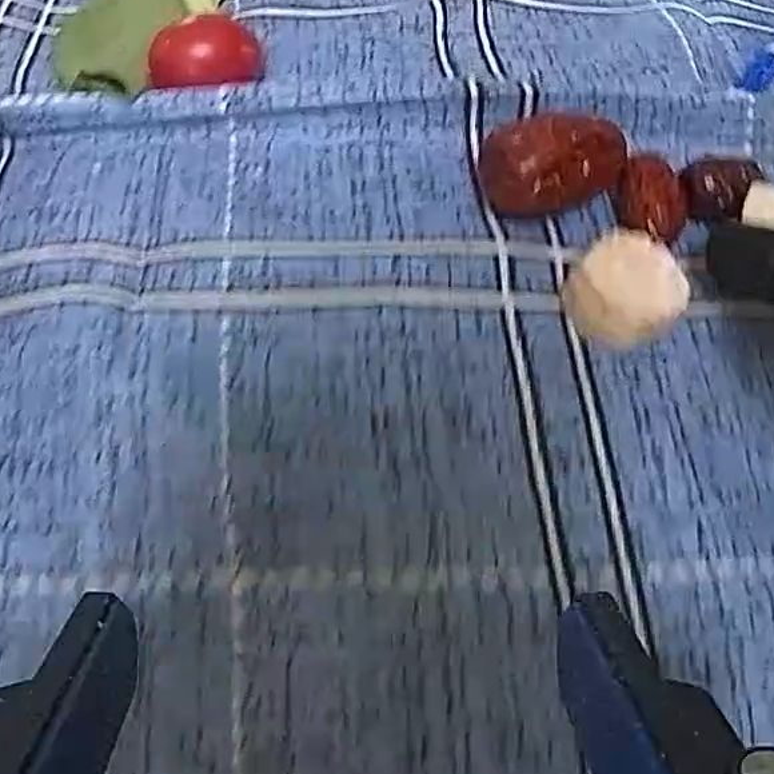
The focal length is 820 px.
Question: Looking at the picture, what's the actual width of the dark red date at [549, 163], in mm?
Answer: 26 mm.

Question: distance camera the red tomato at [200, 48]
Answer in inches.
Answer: 9 in.

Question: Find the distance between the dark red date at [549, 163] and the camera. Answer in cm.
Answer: 20 cm.

